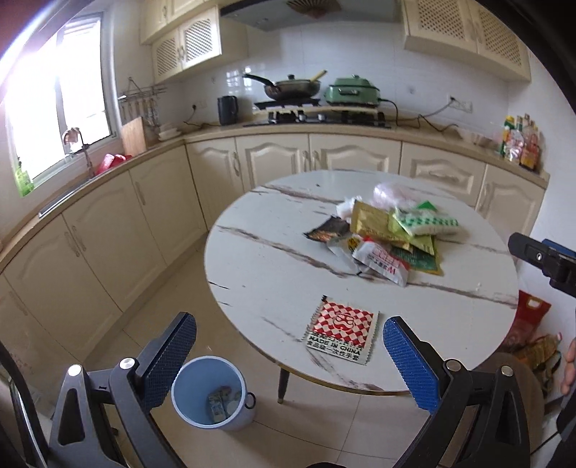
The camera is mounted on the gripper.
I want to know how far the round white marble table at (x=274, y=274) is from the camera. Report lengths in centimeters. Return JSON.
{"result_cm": 31.7}

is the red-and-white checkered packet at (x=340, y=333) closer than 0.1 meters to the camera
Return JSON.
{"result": false}

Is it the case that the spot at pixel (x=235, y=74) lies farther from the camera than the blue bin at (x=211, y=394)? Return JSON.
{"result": true}

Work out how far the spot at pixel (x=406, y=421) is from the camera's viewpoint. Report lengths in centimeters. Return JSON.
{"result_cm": 60.4}

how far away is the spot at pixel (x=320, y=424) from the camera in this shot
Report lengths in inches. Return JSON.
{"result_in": 26.1}

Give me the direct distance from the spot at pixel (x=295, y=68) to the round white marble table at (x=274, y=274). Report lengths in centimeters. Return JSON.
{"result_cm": 159.6}

